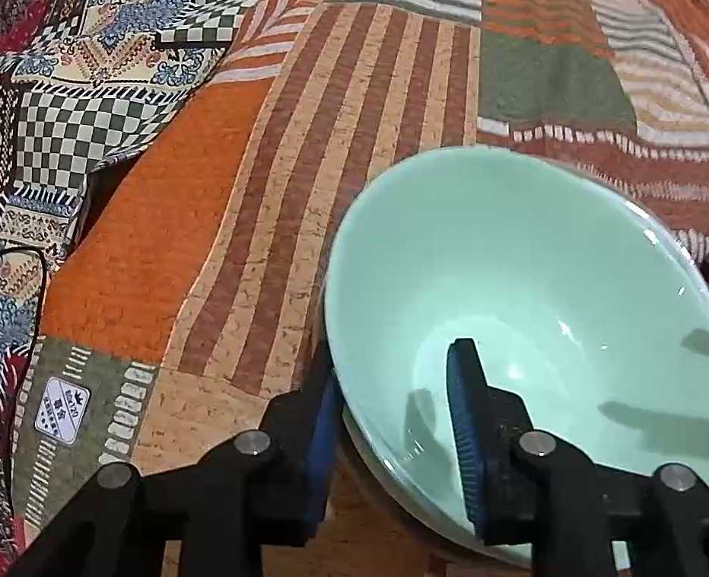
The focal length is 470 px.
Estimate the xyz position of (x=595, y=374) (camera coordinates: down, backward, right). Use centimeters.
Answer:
(3.5, -16.0, 9.1)

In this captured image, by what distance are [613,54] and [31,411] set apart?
1.463ft

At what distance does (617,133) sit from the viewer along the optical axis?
0.246 m

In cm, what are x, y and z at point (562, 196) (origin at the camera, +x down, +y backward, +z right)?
(-3.4, -16.4, 7.9)

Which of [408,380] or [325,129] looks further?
[325,129]

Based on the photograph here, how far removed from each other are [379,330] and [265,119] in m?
0.155

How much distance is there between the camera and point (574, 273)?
0.551ft

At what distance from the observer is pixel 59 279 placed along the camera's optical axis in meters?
0.214

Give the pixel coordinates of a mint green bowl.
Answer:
[552, 292]

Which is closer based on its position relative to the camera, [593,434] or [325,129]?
[593,434]

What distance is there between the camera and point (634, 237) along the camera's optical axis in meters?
0.158

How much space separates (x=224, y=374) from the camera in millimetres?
181

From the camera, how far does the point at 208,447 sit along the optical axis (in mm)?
165

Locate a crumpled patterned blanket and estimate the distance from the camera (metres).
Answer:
(95,47), 0.380 metres

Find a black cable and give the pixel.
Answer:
(42, 298)

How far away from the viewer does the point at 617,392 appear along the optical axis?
0.153 m

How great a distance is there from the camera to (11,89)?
0.359 m

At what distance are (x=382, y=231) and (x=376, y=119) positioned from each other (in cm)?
13.2

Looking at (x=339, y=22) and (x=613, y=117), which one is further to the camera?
(x=339, y=22)

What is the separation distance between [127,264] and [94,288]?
2.1 centimetres

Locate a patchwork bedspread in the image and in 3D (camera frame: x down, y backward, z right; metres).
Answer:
[476,86], at (-0.128, -0.271, 0.077)
